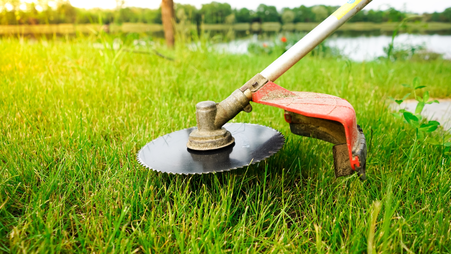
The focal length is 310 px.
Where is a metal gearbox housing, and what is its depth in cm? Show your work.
Location: (217, 120)
Endpoints: (191, 148), (247, 89)
Apparent span = √((247 − 191)² + (148 − 89)²) = 81 px
Actual span ≈ 14.4 cm
Depth = focal length × actual span / apparent span = 310 × 14.4 / 81 = 55.1 cm
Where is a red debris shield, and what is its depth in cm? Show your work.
Location: (313, 110)
Endpoints: (263, 86), (357, 130)
Apparent span = √((357 − 263)² + (130 − 86)²) = 104 px
Actual span ≈ 15.4 cm
Depth = focal length × actual span / apparent span = 310 × 15.4 / 104 = 45.9 cm
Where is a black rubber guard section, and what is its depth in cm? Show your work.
Location: (344, 158)
Endpoints: (337, 177), (362, 129)
Apparent span = √((362 − 337)² + (177 − 129)²) = 54 px
Actual span ≈ 8.3 cm
Depth = focal length × actual span / apparent span = 310 × 8.3 / 54 = 47.6 cm
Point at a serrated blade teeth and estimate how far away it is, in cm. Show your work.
Location: (212, 159)
Endpoints: (137, 159), (283, 142)
Apparent span = √((283 − 137)² + (159 − 142)²) = 147 px
Actual span ≈ 26.0 cm
Depth = focal length × actual span / apparent span = 310 × 26.0 / 147 = 54.8 cm
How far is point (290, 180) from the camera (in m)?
0.595
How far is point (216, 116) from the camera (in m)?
0.550
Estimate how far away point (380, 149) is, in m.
0.687
